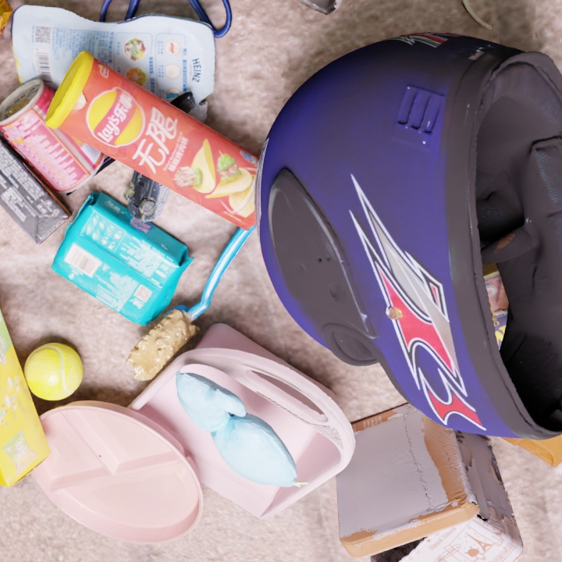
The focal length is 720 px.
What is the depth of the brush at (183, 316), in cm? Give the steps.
Edge pixels: (253, 229), (131, 368)
Actual size across the line of sight ≈ 19.1 cm
Size in the image = sqrt((253 - 131)^2 + (368 - 229)^2) = 185 px
Depth = focal length * actual size / size in the image = 720 * 19.1 / 185 = 74.3 cm
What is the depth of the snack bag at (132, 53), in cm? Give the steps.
Edge pixels: (11, 31), (215, 73)
Actual size across the line of sight ≈ 19.7 cm
Size in the image = sqrt((215 - 11)^2 + (73 - 31)^2) = 208 px
Depth = focal length * actual size / size in the image = 720 * 19.7 / 208 = 68.2 cm
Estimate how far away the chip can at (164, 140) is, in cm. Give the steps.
Edge pixels: (59, 86), (254, 188)
Actual size across the line of sight ≈ 20.0 cm
Size in the image = sqrt((254 - 59)^2 + (188 - 86)^2) = 220 px
Depth = focal length * actual size / size in the image = 720 * 20.0 / 220 = 65.5 cm
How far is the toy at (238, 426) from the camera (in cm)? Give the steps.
Edge pixels: (188, 373), (283, 487)
Actual size across the line of sight ≈ 14.3 cm
Size in the image = sqrt((283 - 188)^2 + (487 - 373)^2) = 148 px
Depth = focal length * actual size / size in the image = 720 * 14.3 / 148 = 69.6 cm
